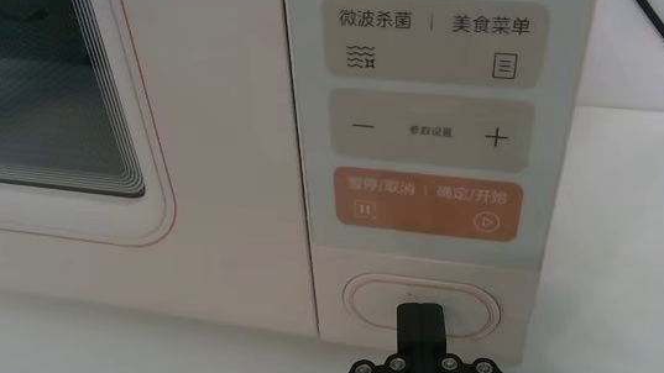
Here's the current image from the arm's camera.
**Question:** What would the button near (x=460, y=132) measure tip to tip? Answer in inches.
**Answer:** 2.2 inches.

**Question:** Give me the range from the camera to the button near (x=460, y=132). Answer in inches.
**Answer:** 5.4 inches.

